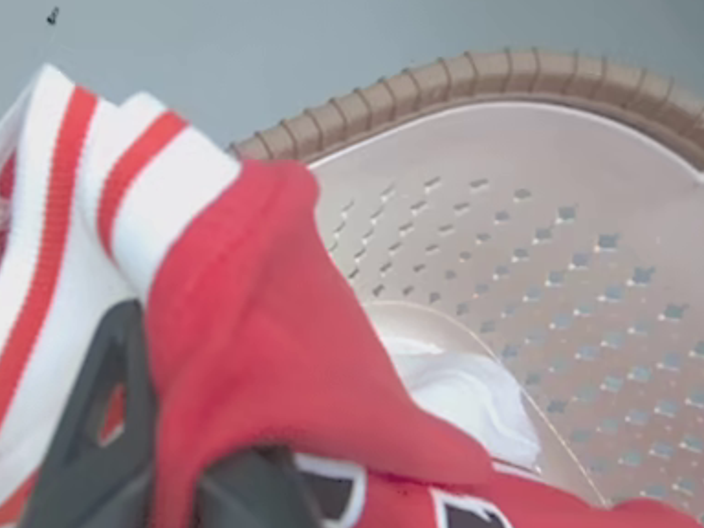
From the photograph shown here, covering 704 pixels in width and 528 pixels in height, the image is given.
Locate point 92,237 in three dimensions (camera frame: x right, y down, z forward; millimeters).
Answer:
(-32, -3, 109)

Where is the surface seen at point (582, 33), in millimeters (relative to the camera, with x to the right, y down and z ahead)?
(99, -101, 414)

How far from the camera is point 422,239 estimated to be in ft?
0.916

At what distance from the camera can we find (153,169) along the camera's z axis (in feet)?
0.346

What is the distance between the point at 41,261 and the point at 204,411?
0.145 feet

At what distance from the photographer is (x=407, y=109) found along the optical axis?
218mm

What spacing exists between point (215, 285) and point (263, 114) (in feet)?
0.971

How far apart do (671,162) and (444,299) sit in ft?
0.337

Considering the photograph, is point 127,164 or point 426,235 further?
point 426,235

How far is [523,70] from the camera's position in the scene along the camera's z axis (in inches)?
8.61

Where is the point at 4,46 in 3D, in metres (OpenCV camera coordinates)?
(-0.148, -0.094, 0.367)

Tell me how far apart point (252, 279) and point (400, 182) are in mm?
157

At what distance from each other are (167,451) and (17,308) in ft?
0.155

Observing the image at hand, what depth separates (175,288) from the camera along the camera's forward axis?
0.297ft

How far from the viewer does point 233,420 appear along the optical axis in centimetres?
7.9

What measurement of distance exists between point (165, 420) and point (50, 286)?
4.2 centimetres

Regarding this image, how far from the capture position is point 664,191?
237 millimetres

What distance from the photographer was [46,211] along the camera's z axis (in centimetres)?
11.1

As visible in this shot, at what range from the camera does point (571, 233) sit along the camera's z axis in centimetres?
26.4
